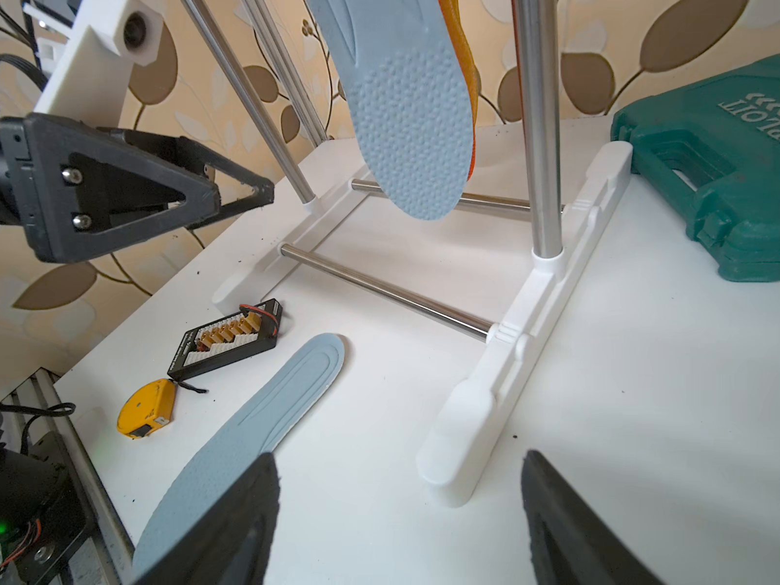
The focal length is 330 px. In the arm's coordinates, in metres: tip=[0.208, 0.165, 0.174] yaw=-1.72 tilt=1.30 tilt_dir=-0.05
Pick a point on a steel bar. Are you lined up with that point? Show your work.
Steel bar: pixel (464, 321)
Spot straight below the gripper: (488, 573)
Offset right in the picture ≈ 0.014 m, after correcting for the viewing angle (in raw pixels, the point is left of the landing spot)
Offset up in the picture ≈ 0.179 m
Picture right, in the arm's axes = (cos(yaw), sin(yaw)) = (cos(-1.72), sin(-1.72)) = (-0.149, -0.989)
Picture up, in the arm's axes = (-sin(yaw), cos(yaw)) = (0.989, -0.149)
Move = offset right * picture right + offset up * picture up = 0.014 * (-0.149, -0.989) + 0.179 * (0.989, -0.149) = (0.175, -0.041) m
Goal = tip + move = (0.208, 0.165) + (0.175, -0.041) = (0.383, 0.124) m
Length of the move = sqrt(0.175^2 + (-0.041)^2) = 0.180 m
Lined up (within 0.02 m)? 0.180 >= 0.02, so no
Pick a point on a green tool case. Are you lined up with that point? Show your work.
Green tool case: pixel (754, 130)
Spot straight below the gripper: (488, 573)
Offset right in the picture ≈ 0.295 m
Offset up in the picture ≈ 0.267 m
Picture right, in the arm's axes = (cos(yaw), sin(yaw)) = (cos(-1.72), sin(-1.72)) = (-0.149, -0.989)
Picture up, in the arm's axes = (-sin(yaw), cos(yaw)) = (0.989, -0.149)
Move = offset right * picture right + offset up * picture up = 0.295 * (-0.149, -0.989) + 0.267 * (0.989, -0.149) = (0.220, -0.332) m
Goal = tip + move = (0.208, 0.165) + (0.220, -0.332) = (0.428, -0.167) m
Length of the move = sqrt(0.220^2 + (-0.332)^2) = 0.398 m
Lined up (within 0.02 m)? 0.398 >= 0.02, so no
